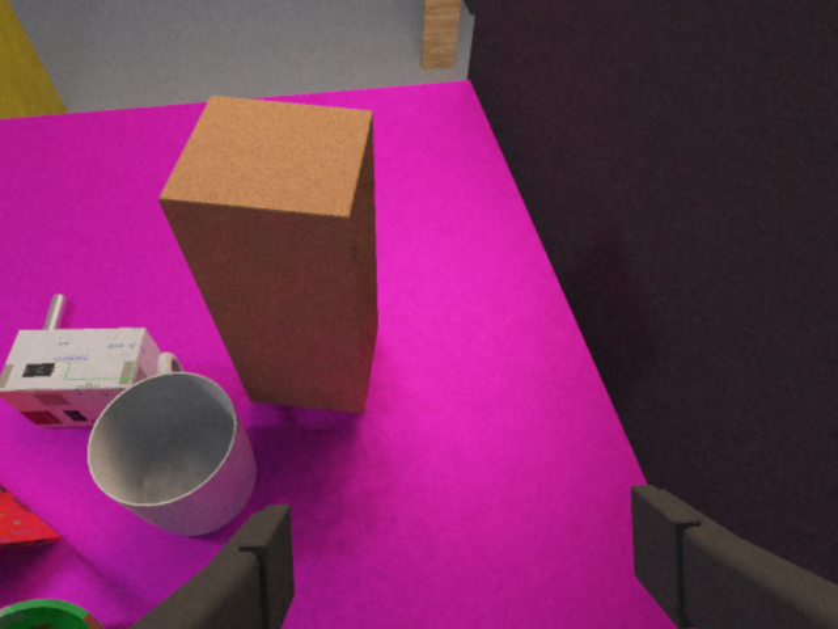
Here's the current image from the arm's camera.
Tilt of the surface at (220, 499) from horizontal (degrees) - 88 deg
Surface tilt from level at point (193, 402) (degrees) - 88 deg
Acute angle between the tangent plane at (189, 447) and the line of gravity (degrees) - 90 deg
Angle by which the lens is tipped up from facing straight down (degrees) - 35 deg
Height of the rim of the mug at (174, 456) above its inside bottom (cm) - 8.5cm
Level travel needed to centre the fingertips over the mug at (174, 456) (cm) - 20.2cm
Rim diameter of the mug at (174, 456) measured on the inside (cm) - 9.0cm
